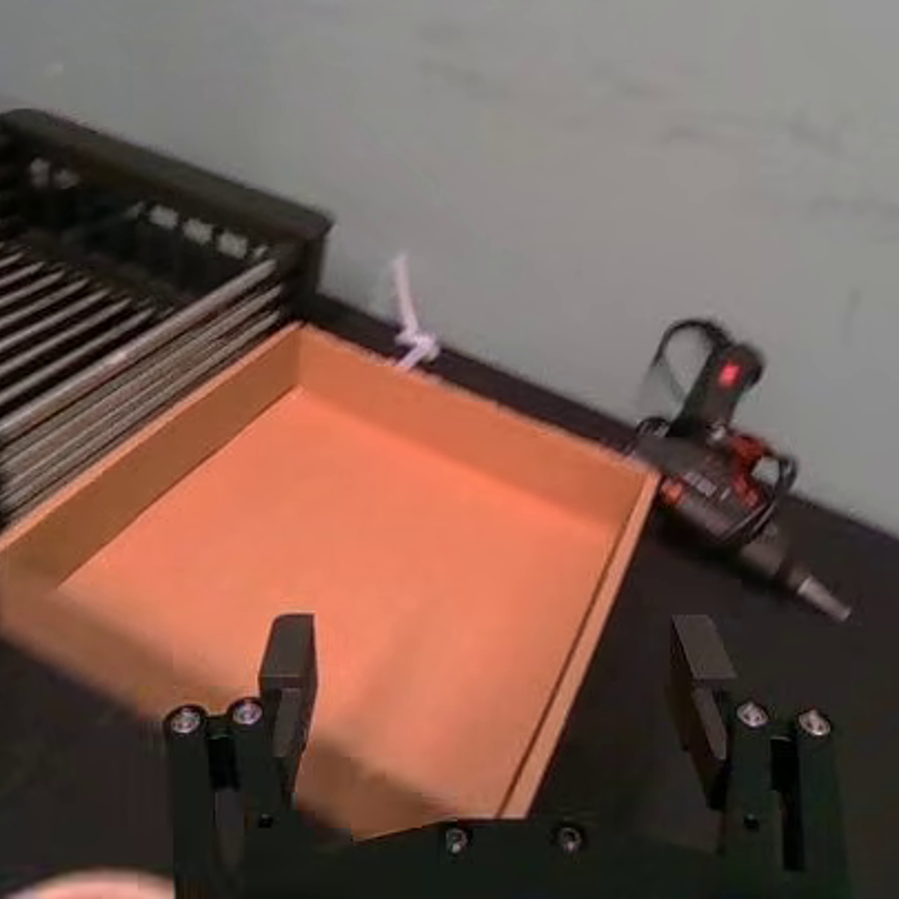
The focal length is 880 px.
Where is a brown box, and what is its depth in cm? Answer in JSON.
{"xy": [449, 533], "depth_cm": 40.2}
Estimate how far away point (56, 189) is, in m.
0.508
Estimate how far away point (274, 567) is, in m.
0.365
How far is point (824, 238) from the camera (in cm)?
42.8
